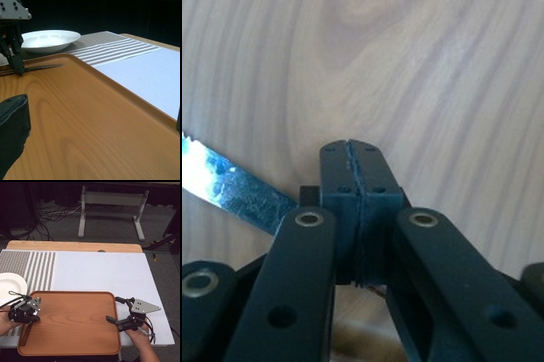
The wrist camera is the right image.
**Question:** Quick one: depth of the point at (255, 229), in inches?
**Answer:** 4.2 in

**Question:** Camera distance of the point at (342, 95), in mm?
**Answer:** 110 mm

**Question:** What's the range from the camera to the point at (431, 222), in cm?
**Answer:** 7.8 cm

